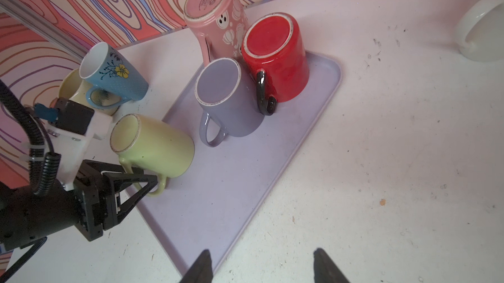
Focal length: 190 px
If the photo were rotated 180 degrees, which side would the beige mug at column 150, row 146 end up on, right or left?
Right.
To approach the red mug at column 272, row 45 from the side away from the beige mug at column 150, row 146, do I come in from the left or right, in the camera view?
Right.
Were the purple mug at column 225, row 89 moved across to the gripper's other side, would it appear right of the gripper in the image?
Yes.
